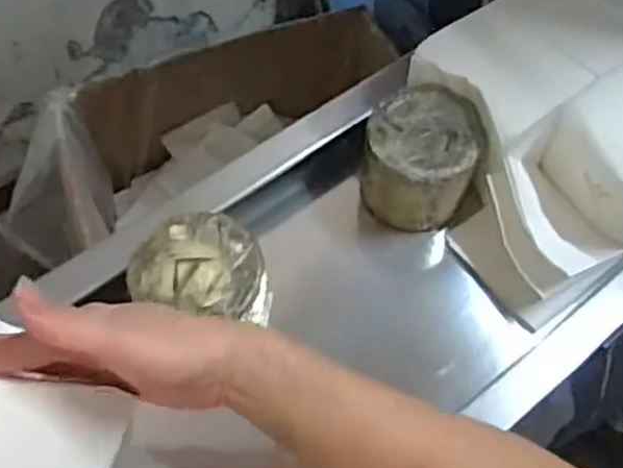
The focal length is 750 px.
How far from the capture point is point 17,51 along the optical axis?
1.353 meters

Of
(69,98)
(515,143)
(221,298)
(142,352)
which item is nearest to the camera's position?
(142,352)

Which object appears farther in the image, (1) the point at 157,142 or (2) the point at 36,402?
(1) the point at 157,142

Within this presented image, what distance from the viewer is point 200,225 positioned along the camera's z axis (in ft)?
1.824

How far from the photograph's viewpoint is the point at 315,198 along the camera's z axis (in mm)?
707

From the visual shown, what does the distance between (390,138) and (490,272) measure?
5.72 inches

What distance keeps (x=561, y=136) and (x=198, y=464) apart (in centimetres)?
42.8

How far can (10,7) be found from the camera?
4.179 ft

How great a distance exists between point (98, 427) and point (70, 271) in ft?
0.645

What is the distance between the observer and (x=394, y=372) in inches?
28.13

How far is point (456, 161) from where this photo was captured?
586mm

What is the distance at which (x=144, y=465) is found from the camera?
0.680m

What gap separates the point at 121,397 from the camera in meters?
0.442

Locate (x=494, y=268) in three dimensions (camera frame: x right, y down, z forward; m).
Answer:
(0.155, 0.028, 0.627)

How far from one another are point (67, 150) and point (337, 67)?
0.377 m

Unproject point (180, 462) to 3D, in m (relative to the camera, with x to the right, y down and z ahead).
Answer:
(-0.114, 0.200, 0.685)

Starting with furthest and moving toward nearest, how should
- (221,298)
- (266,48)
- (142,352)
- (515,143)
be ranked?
(266,48)
(515,143)
(221,298)
(142,352)

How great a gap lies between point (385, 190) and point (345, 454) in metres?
0.267

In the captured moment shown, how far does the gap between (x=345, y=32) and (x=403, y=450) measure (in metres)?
0.710

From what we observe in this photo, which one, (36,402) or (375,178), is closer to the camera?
(36,402)

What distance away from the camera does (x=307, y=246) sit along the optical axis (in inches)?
28.75

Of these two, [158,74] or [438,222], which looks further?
[158,74]

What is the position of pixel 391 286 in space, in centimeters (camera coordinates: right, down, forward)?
(7.6, 4.8, 70.4)
